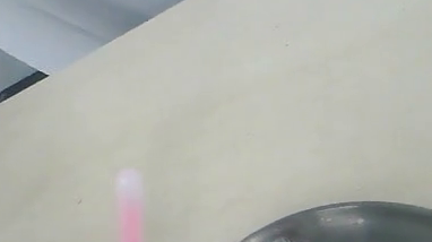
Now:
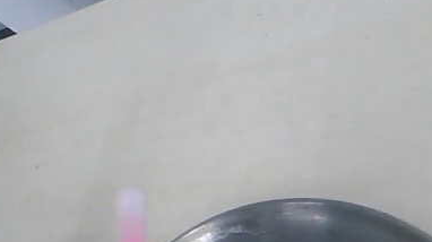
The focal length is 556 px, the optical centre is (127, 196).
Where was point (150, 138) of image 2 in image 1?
[186, 160]
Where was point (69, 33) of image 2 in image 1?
[97, 68]
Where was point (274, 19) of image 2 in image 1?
[293, 28]
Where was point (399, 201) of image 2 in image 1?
out of view
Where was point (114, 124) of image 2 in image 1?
[149, 151]
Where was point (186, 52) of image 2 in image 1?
[210, 72]
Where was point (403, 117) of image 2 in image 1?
out of view
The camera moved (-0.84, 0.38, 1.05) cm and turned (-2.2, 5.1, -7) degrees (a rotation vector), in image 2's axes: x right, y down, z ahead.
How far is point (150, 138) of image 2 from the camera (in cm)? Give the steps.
Same point in image 1: (186, 160)
Lens distortion: small
Corrected for the turn = (186, 160) rotated by (2.2, -5.1, 7) degrees = (142, 143)
Disparity in x = 142 − 150 = -8 px, too small to triangulate
Depth by eye ≈ 51.6 cm
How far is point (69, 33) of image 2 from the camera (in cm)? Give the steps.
Same point in image 1: (97, 68)
Lens distortion: small
Corrected for the turn = (97, 68) rotated by (2.2, -5.1, 7) degrees = (64, 38)
Disparity in x = 64 − 69 = -5 px, too small to triangulate
Depth by eye ≈ 70.9 cm
